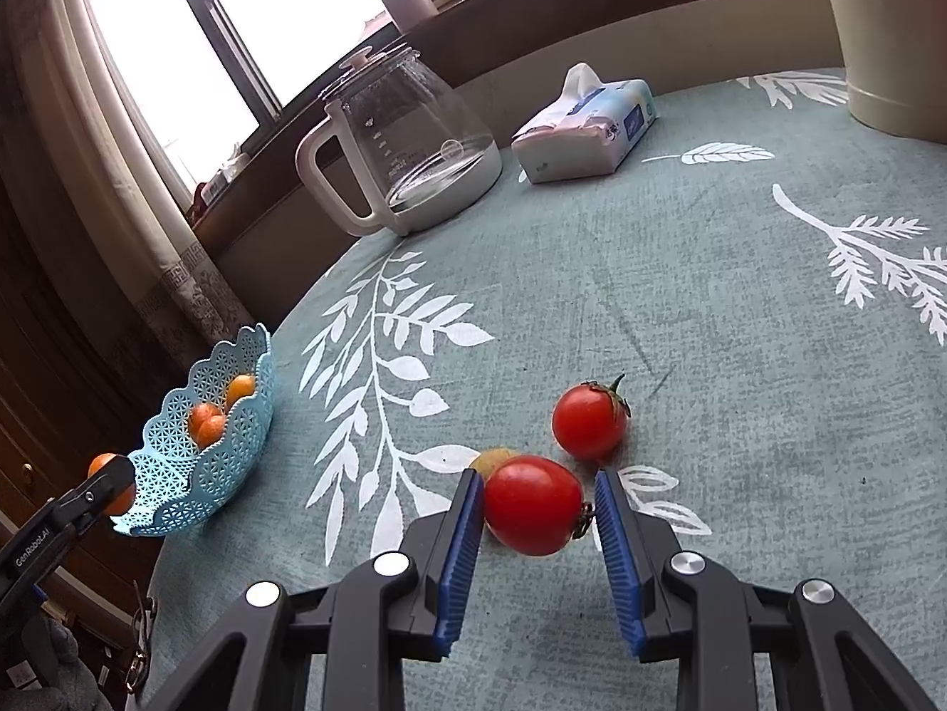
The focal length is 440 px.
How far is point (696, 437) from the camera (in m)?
0.152
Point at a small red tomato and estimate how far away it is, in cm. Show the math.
Position in the image: (588, 421)
Edges: (553, 428), (630, 413)
Size in the image = √((630 − 553)² + (428 − 413)²) = 78 px
Actual size ≈ 2.9 cm
Depth = focal length × actual size / size in the image = 440 × 2.9 / 78 = 16.4 cm
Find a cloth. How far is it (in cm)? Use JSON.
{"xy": [854, 395], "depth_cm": 12.9}
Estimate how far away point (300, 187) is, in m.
0.694
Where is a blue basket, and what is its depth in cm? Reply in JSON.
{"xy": [181, 482], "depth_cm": 29.3}
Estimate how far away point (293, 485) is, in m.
0.240
